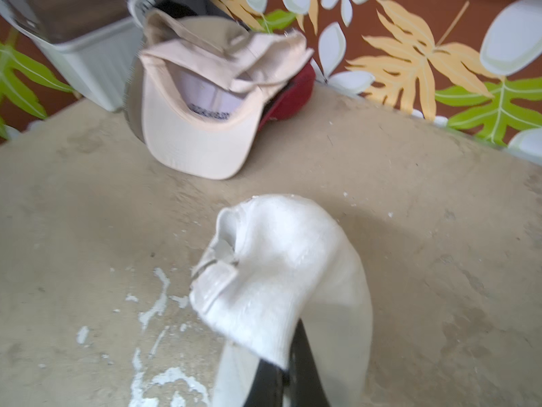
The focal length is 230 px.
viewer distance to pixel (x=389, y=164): 15.1 inches.
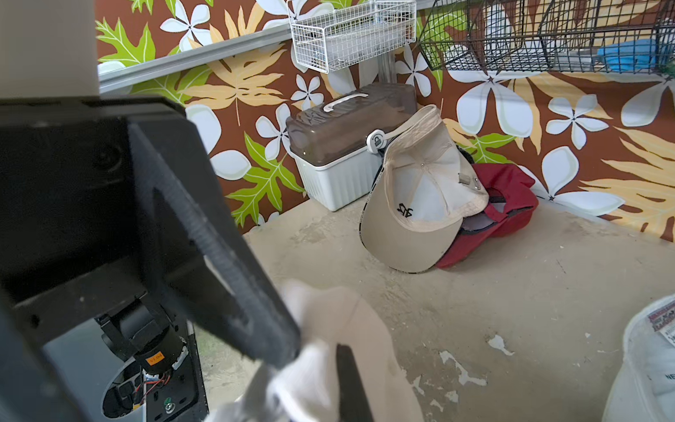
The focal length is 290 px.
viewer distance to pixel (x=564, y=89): 21.5 inches.
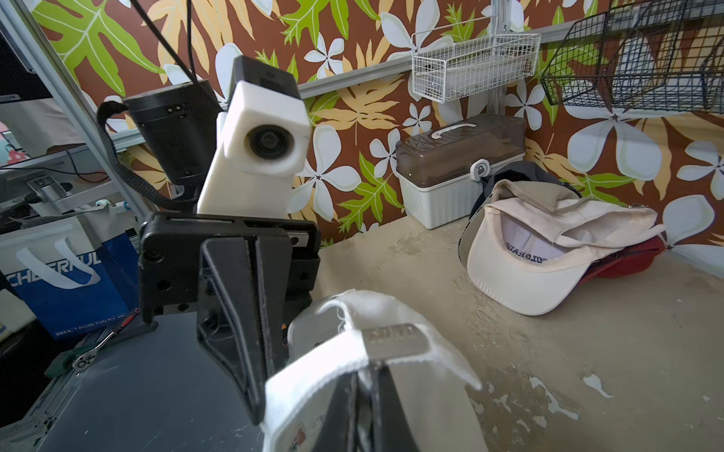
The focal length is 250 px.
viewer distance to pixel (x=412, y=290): 22.3 inches.
